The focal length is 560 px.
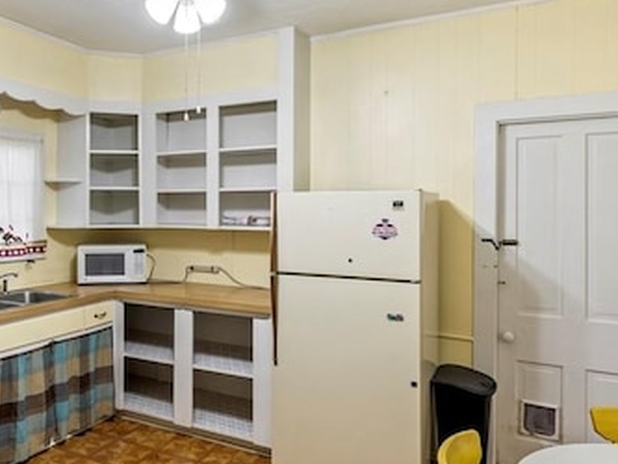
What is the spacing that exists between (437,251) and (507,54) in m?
1.13

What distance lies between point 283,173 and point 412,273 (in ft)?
3.62

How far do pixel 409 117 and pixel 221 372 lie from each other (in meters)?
1.87

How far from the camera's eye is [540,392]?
3362 millimetres

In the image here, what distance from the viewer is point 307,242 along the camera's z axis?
9.60 ft

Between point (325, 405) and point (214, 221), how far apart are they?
135 cm

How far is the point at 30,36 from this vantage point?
3193 millimetres

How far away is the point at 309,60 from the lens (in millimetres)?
3648

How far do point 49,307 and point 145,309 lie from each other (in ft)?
3.24

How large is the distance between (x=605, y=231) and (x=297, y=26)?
200 cm

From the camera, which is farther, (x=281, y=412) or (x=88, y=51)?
(x=88, y=51)

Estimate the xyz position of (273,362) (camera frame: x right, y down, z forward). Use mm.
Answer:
(-208, 687, 3048)

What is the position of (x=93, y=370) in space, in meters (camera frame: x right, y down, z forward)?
(-1.34, 0.86, 3.36)

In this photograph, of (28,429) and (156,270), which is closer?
(28,429)

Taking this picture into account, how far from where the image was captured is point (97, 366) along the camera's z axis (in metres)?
3.38

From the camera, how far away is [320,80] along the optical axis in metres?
3.65

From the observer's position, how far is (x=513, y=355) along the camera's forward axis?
3.38 m

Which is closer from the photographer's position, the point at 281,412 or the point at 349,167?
the point at 281,412

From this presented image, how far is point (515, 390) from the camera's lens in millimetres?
3386

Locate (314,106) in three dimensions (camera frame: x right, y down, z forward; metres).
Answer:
(0.02, -0.82, 3.67)

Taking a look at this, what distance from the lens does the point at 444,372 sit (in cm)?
317
